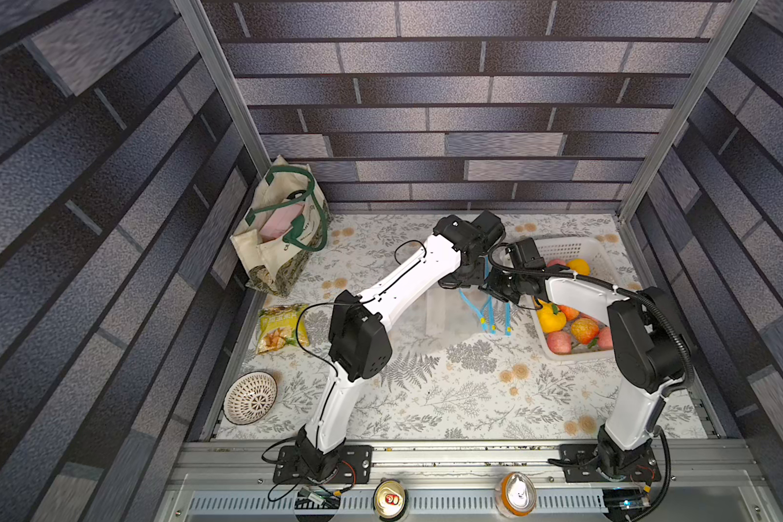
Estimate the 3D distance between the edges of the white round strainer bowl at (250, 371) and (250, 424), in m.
0.11
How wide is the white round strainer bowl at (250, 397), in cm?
11.3
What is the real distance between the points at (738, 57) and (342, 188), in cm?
110.6
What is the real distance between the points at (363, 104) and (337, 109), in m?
0.08
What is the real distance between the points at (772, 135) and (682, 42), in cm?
31.6
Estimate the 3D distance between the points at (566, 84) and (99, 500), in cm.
128.7
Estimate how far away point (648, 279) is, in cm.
112.1
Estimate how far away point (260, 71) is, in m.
0.90
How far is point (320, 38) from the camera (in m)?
0.84
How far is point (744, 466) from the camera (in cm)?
76.9
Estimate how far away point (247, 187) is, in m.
1.04
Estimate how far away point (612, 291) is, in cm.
56.4
